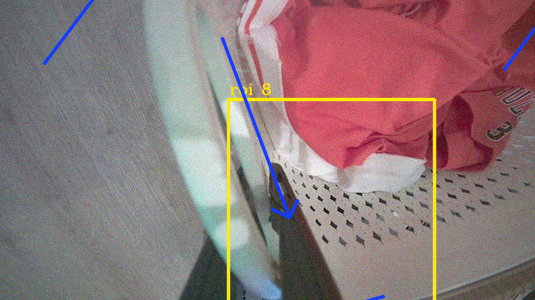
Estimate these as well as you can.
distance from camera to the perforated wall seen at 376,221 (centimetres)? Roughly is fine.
17

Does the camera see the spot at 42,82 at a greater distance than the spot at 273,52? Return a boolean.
True

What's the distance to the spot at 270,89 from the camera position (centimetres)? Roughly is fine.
15

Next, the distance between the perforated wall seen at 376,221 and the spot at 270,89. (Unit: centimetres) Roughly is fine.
14

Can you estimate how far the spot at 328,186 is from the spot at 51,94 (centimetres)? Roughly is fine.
47

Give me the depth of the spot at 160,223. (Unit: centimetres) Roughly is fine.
44

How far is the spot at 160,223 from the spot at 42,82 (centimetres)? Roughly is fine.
34

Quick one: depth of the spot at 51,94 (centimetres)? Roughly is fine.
33

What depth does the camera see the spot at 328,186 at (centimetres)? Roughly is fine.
21

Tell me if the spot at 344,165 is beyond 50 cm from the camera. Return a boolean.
False

